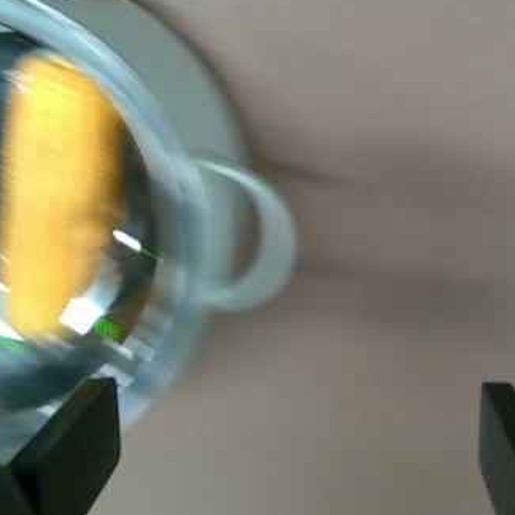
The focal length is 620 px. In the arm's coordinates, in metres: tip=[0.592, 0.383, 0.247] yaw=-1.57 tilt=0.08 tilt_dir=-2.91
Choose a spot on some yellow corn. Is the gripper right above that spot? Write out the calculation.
Yellow corn: pixel (58, 197)
Spot straight below the gripper: (318, 188)
Error right in the picture ≈ -0.134 m
Error up in the picture ≈ 0.017 m
Picture right, in the arm's axes = (cos(yaw), sin(yaw)) = (cos(-1.57), sin(-1.57)) = (0.001, -1.000)
Picture up, in the arm's axes = (-sin(yaw), cos(yaw)) = (1.000, 0.001)
Move = error right × picture right + error up × picture up = -0.134 × (0.001, -1.000) + 0.017 × (1.000, 0.001) = (0.017, 0.134) m
Goal = tip + move = (0.592, 0.383) + (0.017, 0.134) = (0.609, 0.517) m
Length of the move = √(0.017² + 0.134²) = 0.135 m
Lined up (within 0.02 m)? 0.135 ≥ 0.02, so no
